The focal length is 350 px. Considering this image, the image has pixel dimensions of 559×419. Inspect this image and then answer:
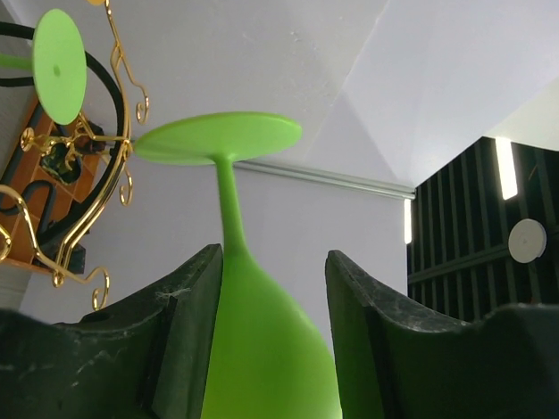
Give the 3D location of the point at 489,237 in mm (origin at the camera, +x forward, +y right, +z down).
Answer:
(2129, 1286, 173)

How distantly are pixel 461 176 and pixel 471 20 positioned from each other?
7.376ft

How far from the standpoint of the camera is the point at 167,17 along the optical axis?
0.573 meters

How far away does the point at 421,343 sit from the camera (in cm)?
5.1

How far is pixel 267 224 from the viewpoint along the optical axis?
0.956 metres

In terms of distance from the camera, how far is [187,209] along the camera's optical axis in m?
0.925

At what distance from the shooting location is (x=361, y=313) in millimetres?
85

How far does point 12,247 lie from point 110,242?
0.754ft

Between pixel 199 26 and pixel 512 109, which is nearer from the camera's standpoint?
pixel 199 26

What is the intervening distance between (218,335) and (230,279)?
0.92 inches

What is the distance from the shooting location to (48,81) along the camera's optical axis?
0.748ft

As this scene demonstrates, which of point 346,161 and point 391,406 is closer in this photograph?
point 391,406

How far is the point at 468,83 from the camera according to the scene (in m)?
0.649

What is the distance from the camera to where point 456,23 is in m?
0.539

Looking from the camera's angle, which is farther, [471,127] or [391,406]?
[471,127]

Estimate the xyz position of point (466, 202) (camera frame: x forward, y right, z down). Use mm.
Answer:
(2412, 1292, -46)

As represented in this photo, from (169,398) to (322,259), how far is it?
2.928 feet

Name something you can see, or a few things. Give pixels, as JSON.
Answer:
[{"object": "glass", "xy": [260, 354]}]
